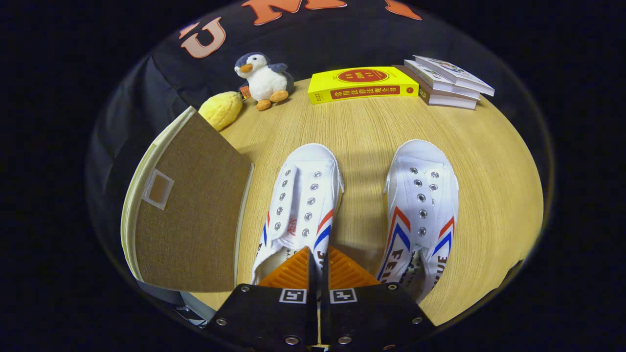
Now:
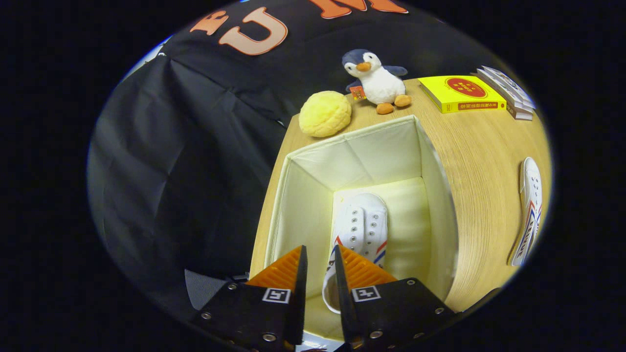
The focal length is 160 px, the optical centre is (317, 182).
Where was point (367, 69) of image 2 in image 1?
[248, 70]
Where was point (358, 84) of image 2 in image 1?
[246, 84]
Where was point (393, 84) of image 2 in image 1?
[270, 81]
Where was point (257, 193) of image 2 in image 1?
hidden
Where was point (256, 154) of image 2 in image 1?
hidden
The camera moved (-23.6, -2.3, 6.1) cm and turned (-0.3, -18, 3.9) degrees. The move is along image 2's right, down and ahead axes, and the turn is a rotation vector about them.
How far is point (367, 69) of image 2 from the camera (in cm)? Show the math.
In image 1: (248, 70)
Lens distortion: too large to triangulate
Depth ≈ 29.4 cm
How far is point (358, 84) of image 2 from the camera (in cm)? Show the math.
In image 1: (246, 84)
Lens distortion: too large to triangulate
Depth ≈ 37.2 cm
